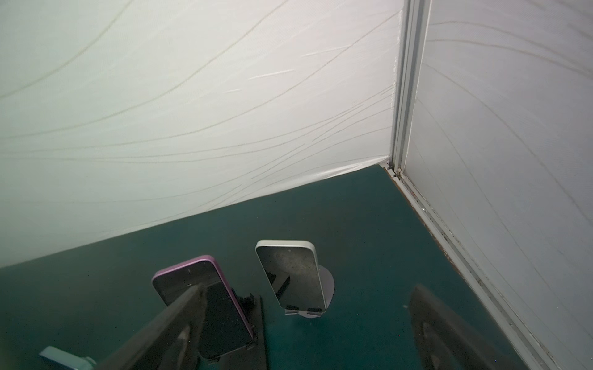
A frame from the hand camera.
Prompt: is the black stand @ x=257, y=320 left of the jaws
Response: yep

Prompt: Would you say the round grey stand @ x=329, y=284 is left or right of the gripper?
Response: right

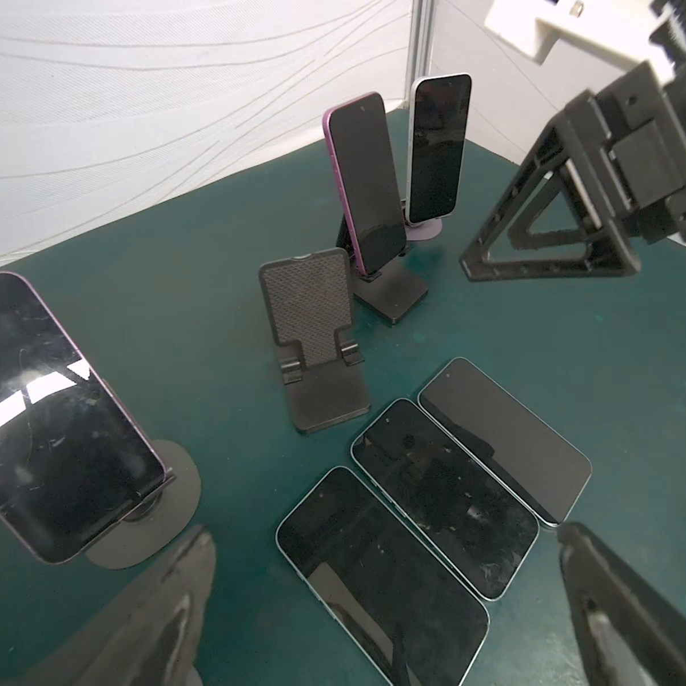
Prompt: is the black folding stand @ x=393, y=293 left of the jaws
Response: nope

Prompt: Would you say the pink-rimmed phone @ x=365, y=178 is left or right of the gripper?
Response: left

